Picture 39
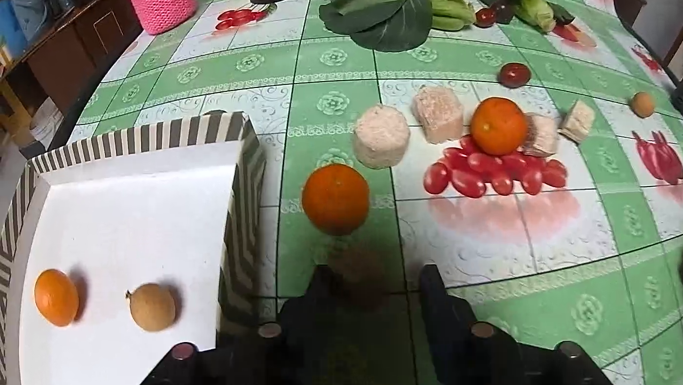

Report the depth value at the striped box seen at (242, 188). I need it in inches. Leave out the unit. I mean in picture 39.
4.6
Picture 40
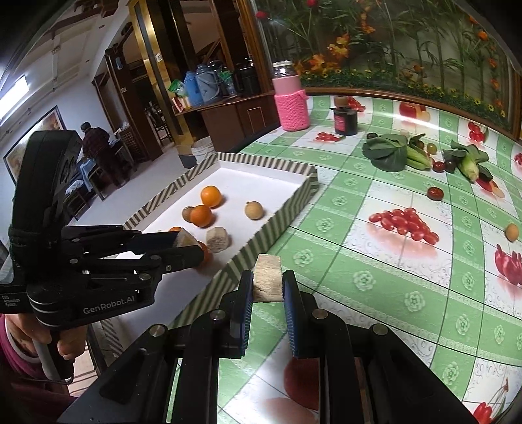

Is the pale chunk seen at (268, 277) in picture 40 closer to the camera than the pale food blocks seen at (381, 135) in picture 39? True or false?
true
